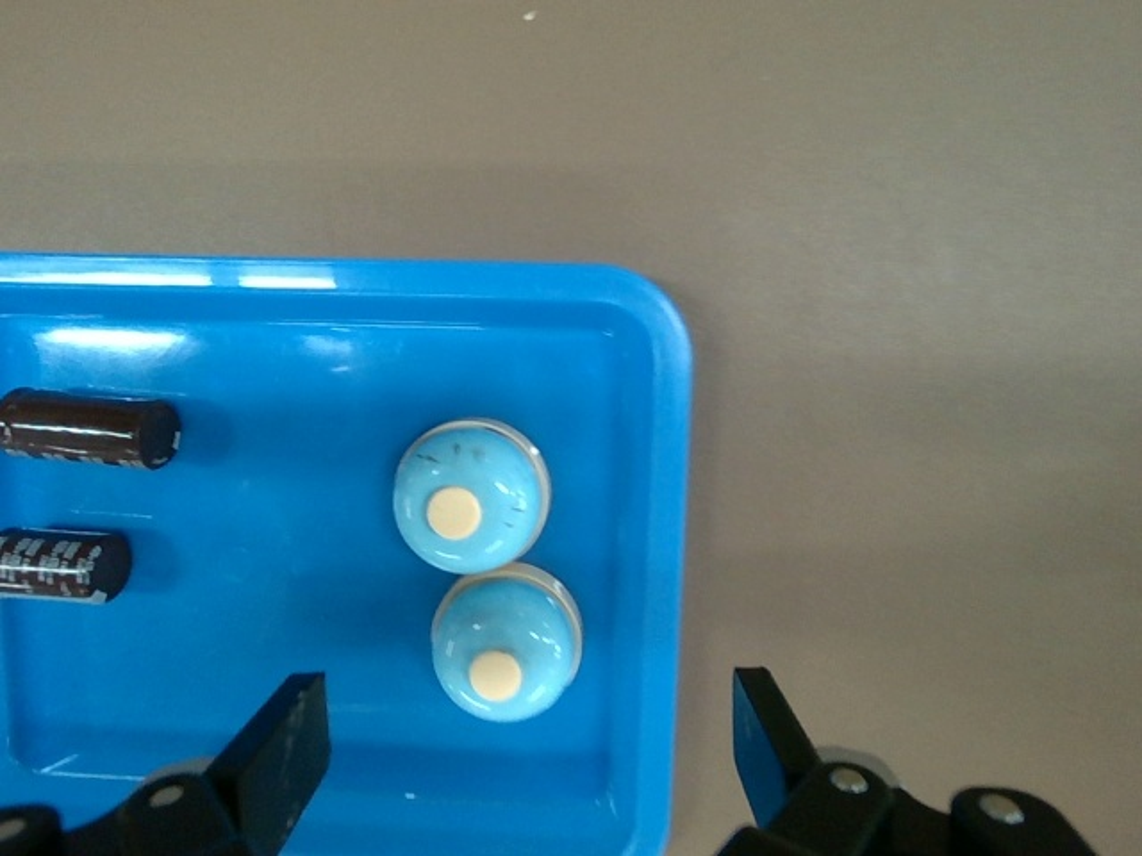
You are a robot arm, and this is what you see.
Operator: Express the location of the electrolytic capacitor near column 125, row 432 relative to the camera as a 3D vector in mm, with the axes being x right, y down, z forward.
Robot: -180, 1, 275
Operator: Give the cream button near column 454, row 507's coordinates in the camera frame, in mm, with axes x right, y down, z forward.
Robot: -45, 29, 258
